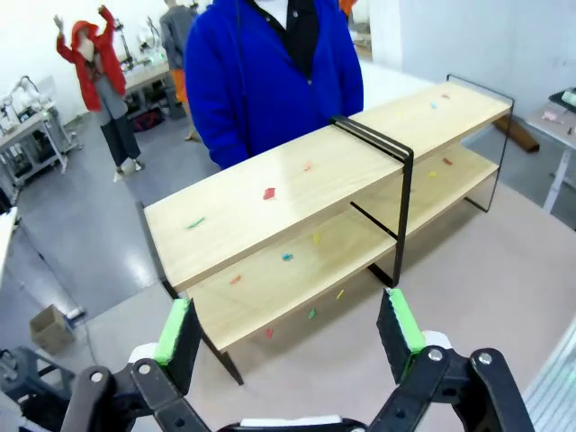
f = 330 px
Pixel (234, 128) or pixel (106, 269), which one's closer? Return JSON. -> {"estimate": "pixel (234, 128)"}
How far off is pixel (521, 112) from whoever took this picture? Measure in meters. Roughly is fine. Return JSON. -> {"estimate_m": 2.7}
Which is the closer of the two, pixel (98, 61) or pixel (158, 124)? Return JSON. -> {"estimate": "pixel (98, 61)"}
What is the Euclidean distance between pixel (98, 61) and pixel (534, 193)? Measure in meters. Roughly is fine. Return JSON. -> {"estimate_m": 3.6}
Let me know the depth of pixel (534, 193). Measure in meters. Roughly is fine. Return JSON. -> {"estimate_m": 2.0}
